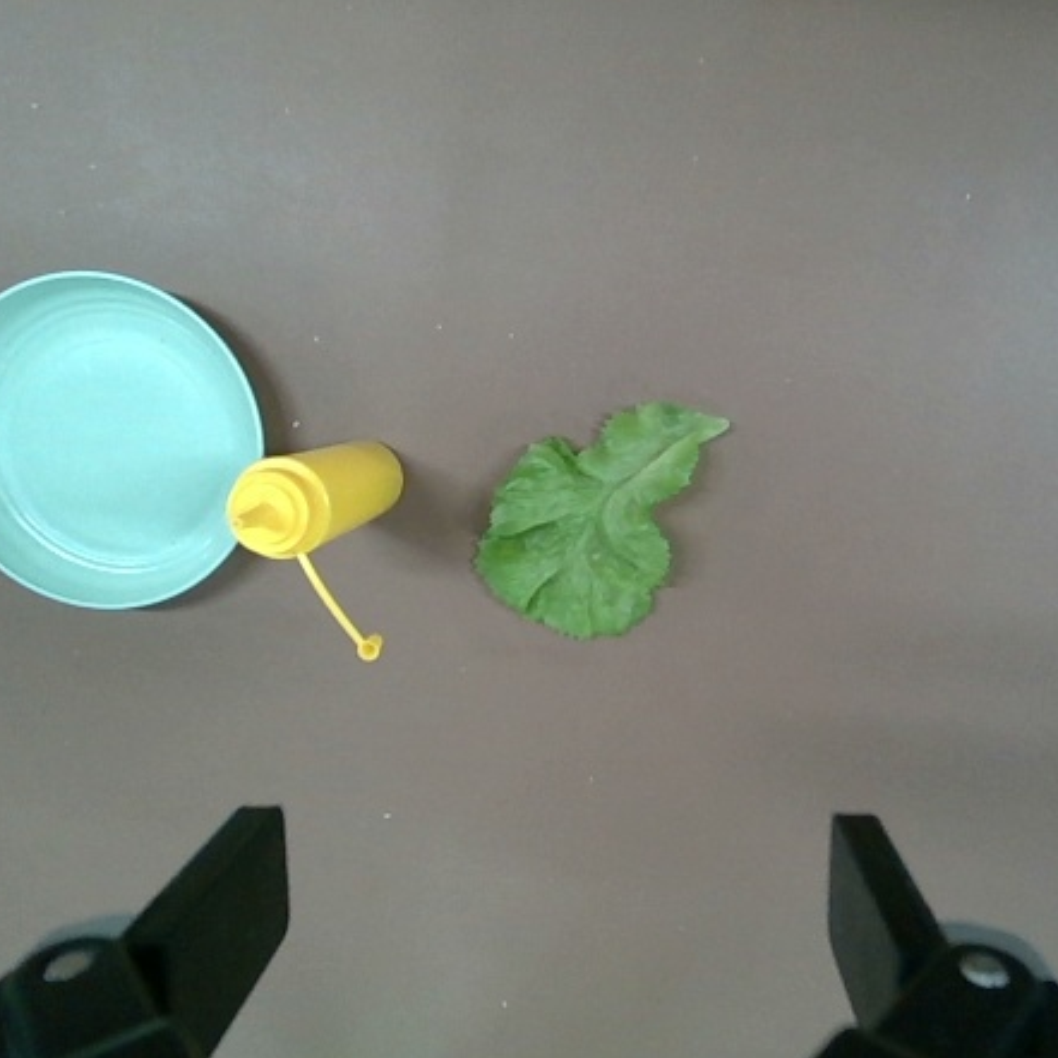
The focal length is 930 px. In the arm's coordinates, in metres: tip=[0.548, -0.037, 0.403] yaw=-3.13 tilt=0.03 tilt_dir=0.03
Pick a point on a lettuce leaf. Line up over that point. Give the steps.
Lettuce leaf: at (586, 524)
Spot straight below the gripper: (619, 520)
Error right in the picture ~ -0.020 m
Error up in the picture ~ -0.003 m
Picture right, in the arm's axes = (cos(yaw), sin(yaw)) = (cos(-3.13), sin(-3.13)) = (-1.000, -0.012)
Picture up, in the arm's axes = (-sin(yaw), cos(yaw)) = (0.012, -1.000)
Move = error right * picture right + error up * picture up = -0.020 * (-1.000, -0.012) + (-0.003) * (0.012, -1.000) = (0.020, 0.003) m
Goal = tip + move = (0.548, -0.037) + (0.020, 0.003) = (0.568, -0.034) m
Distance to move = sqrt(0.020**2 + 0.003**2) = 0.02022 m
Lined up already (within 0.02 m)? 0.02022 >= 0.02, so no
